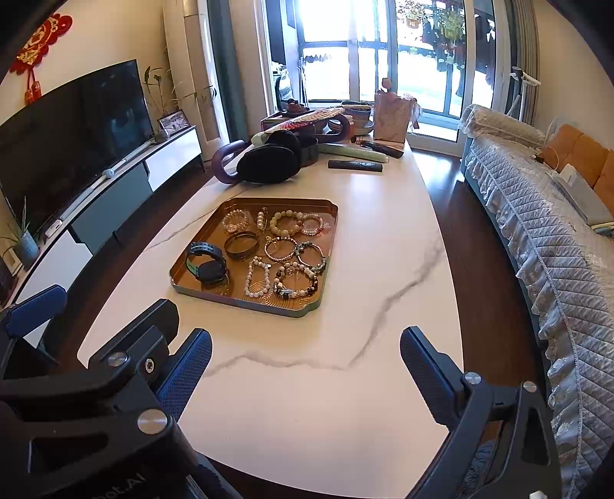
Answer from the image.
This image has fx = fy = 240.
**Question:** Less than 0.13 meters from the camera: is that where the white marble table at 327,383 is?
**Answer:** nope

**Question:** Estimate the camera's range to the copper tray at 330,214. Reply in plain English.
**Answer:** That's 0.445 meters.

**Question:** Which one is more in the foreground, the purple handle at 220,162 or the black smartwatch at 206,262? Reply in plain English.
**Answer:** That's the black smartwatch.

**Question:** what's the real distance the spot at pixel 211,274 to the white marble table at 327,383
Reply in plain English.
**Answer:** Around 0.229 meters, point to point.

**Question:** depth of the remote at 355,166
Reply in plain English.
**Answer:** Estimated at 0.588 meters.

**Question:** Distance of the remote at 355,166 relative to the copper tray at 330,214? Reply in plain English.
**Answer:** Best guess: 0.235 meters.

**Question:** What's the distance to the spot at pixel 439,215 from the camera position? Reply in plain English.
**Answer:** 1.097 meters or so.

